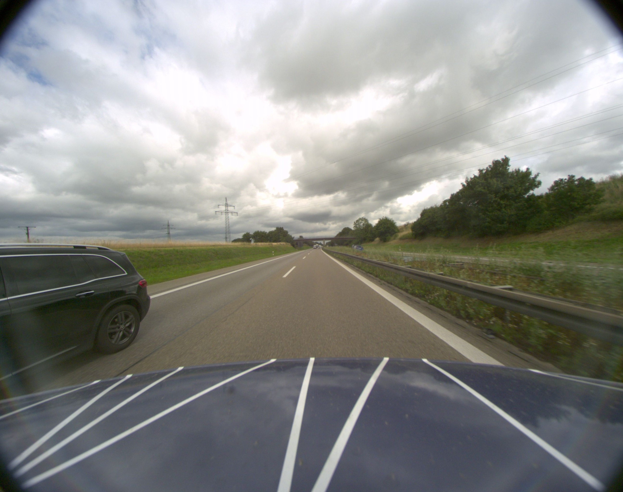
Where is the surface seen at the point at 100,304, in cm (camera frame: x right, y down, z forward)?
(-304, 81, 314)

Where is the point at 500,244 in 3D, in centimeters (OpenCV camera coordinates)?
(2021, -39, 2355)

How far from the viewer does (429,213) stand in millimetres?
40199

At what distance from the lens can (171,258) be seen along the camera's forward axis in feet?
57.5

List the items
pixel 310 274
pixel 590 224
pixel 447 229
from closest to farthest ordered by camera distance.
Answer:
pixel 310 274 → pixel 590 224 → pixel 447 229

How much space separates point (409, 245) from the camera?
46385 millimetres

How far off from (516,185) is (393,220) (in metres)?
44.4

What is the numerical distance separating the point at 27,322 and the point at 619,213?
94.8 ft

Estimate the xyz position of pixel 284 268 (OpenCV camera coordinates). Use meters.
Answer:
(-2.18, 1.54, 17.09)

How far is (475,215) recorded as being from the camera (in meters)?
26.4

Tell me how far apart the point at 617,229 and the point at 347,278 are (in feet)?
67.0

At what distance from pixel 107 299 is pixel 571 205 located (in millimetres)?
30037

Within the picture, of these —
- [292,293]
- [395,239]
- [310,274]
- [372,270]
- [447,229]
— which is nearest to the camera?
[292,293]

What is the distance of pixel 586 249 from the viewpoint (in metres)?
15.5

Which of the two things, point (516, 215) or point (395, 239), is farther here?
point (395, 239)

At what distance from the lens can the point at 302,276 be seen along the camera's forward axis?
1210cm

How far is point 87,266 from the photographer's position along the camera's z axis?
10.6ft

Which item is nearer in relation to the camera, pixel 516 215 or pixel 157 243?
pixel 157 243

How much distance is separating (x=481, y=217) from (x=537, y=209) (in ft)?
15.8

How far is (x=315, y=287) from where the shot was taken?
8758 mm

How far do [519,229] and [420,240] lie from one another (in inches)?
825

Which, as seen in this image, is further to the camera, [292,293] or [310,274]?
[310,274]

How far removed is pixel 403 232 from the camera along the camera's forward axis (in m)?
59.5
